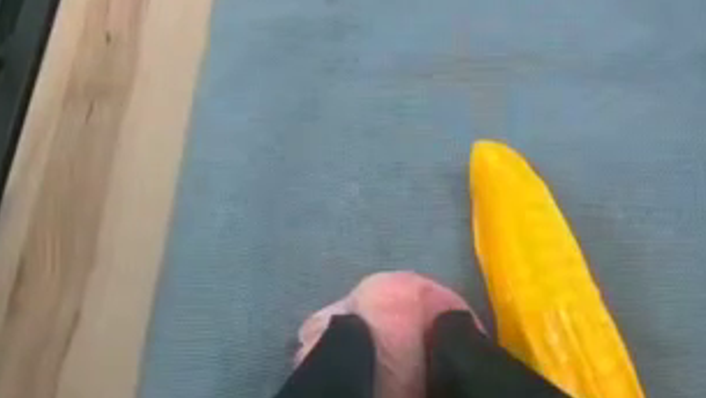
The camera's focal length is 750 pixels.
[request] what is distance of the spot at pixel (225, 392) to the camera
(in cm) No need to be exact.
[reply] Around 12 cm.
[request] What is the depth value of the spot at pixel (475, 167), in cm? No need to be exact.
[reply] Somewhere near 14 cm.
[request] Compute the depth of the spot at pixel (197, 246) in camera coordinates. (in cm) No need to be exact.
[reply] 14 cm.
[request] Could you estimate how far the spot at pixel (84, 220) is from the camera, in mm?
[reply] Depth: 146 mm.
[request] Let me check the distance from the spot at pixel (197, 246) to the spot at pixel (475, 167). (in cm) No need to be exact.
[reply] Somewhere around 5 cm.
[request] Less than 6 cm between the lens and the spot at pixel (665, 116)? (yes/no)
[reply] no
